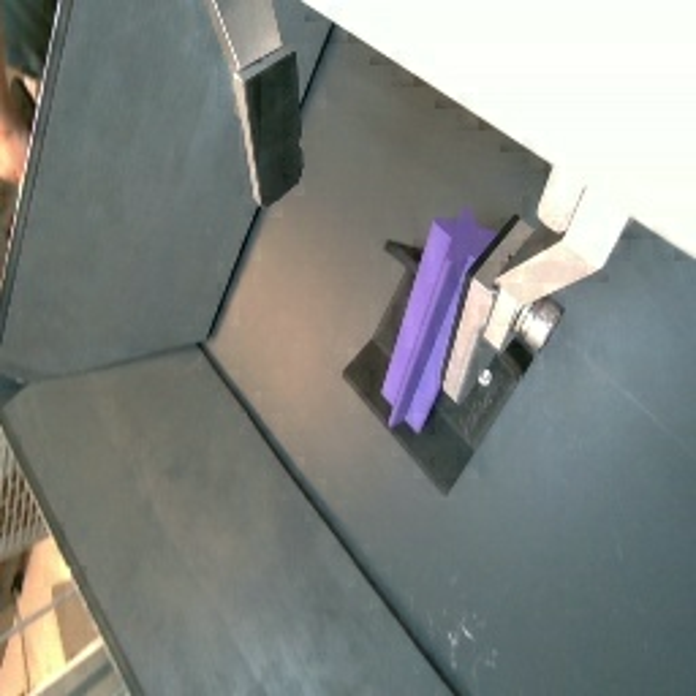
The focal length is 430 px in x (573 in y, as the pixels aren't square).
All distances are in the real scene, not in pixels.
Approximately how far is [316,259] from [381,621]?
0.273 m

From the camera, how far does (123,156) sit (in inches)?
16.40

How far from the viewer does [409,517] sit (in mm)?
403

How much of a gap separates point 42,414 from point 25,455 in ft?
0.120

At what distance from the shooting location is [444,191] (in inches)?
14.44

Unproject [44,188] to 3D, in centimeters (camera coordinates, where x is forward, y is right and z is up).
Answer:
(41.6, -29.3, 11.8)

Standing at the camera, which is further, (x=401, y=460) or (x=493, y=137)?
(x=401, y=460)

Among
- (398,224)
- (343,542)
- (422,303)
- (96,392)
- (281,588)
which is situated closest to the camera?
(422,303)

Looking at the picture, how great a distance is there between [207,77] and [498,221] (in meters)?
0.285

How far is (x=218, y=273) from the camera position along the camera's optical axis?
476 millimetres

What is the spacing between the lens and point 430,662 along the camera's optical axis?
403 millimetres

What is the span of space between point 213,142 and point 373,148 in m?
0.162

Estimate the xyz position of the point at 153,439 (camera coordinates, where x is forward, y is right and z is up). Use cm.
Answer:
(47.0, -20.7, -7.6)

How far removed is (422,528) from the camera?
39.8cm

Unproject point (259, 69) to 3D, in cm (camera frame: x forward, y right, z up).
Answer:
(13.8, -2.6, 6.8)

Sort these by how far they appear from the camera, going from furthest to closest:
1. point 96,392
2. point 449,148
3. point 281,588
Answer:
point 96,392, point 281,588, point 449,148

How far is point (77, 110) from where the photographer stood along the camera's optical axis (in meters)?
0.395

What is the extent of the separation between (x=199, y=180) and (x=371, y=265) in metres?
0.190

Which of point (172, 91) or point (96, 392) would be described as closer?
point (172, 91)

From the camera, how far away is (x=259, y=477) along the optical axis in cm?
45.6

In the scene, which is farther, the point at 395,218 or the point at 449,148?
the point at 395,218

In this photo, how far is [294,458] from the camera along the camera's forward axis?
46.2 cm

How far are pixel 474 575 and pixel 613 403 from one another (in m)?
0.160
